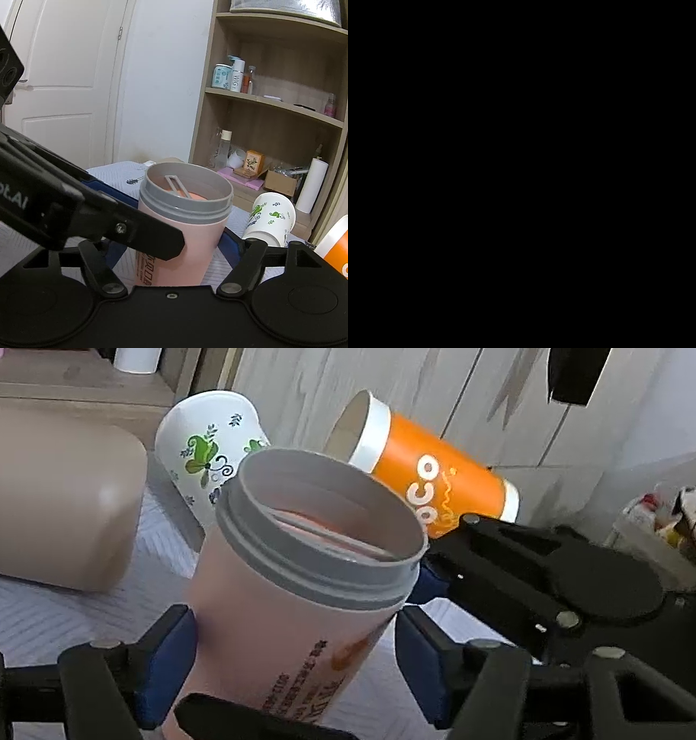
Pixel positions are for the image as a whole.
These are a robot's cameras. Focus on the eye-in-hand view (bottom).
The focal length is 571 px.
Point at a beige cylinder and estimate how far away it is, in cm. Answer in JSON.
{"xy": [16, 490], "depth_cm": 20.9}
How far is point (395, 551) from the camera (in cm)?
16.0
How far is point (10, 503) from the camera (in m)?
0.209
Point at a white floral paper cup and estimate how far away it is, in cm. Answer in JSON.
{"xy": [207, 456], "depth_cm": 30.2}
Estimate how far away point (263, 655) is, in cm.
14.7
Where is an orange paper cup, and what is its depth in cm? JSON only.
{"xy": [424, 470], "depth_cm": 36.9}
